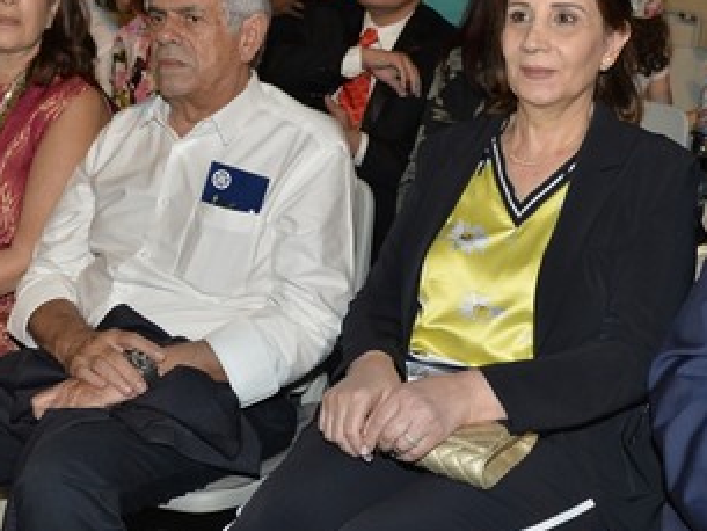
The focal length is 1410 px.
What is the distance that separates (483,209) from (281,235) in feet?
1.48

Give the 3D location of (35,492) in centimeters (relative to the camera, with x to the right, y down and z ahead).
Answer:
(-53, 38, 237)

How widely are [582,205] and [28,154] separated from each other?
4.40 feet

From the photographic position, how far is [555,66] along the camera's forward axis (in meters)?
2.41

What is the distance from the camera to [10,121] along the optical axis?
314 centimetres

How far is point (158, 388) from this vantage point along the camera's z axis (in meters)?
2.49

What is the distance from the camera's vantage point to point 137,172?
2.85 metres

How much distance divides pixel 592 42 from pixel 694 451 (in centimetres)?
78

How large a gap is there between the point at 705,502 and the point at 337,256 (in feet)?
3.22

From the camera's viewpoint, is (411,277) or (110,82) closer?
(411,277)

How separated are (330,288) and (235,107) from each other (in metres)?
0.42

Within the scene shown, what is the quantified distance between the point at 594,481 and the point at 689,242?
428 millimetres

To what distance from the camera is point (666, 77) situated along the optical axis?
3.91m

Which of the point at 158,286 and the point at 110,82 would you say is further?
the point at 110,82

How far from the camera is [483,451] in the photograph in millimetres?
2186

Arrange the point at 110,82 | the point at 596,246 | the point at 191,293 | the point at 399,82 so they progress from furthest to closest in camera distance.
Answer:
the point at 110,82 > the point at 399,82 > the point at 191,293 > the point at 596,246

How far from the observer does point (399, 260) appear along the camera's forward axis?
8.26 ft

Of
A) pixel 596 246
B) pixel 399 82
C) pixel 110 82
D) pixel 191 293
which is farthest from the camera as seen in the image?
pixel 110 82

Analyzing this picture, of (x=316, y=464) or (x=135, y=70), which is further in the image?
(x=135, y=70)

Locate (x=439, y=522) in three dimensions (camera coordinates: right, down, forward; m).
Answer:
(0.13, 0.38, 2.12)

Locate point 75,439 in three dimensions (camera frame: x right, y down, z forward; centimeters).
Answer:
(-48, 30, 244)

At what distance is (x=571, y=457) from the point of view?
229 centimetres

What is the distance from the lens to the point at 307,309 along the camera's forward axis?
2.68 metres
